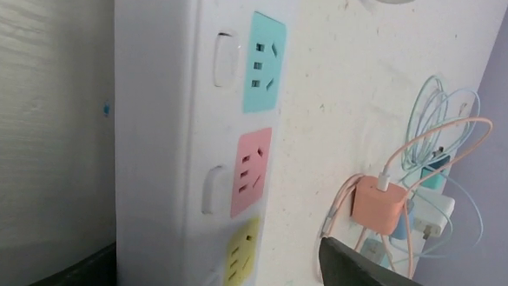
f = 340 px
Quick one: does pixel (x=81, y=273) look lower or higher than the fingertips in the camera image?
Pixel (x=81, y=273) is lower in the camera image.
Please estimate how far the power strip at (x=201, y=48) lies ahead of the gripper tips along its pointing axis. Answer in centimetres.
Estimated 0.7 centimetres.
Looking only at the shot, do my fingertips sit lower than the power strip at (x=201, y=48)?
Yes.
